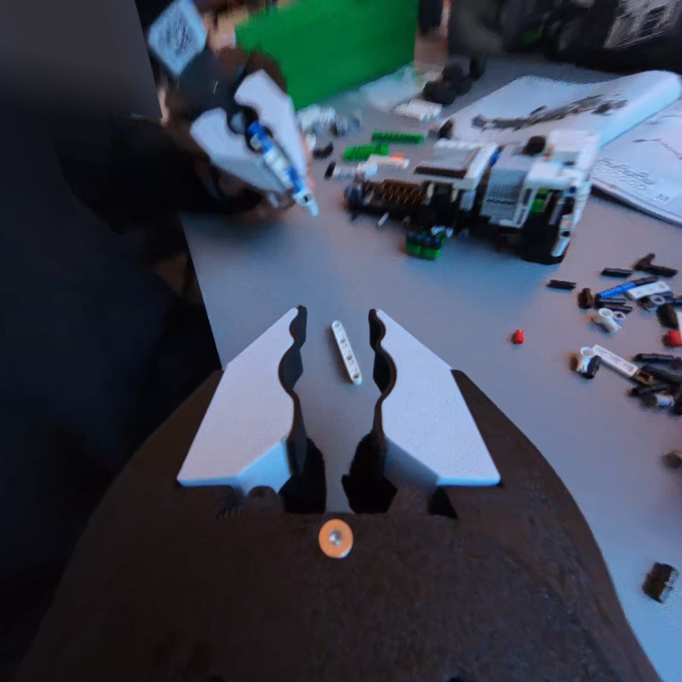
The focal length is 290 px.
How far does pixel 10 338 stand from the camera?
0.601 ft

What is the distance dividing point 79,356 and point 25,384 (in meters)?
0.038

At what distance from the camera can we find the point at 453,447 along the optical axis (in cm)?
6.9

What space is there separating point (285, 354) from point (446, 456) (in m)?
0.060

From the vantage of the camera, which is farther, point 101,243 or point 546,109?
point 546,109

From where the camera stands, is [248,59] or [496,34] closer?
[248,59]

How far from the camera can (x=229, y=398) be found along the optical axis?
8.3 centimetres

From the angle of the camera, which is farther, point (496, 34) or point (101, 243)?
point (496, 34)

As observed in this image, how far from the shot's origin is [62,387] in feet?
0.663

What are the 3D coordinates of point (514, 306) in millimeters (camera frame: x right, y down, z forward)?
(131, -26, 216)

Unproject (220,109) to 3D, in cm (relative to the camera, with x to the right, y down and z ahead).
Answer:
(-8.4, -16.1, 19.9)

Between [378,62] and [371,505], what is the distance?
689 mm

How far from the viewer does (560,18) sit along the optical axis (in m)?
0.386

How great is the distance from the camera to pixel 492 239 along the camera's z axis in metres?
0.256

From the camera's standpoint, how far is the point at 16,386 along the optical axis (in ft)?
0.588

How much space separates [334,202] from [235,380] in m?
0.304

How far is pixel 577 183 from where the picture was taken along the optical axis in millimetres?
182
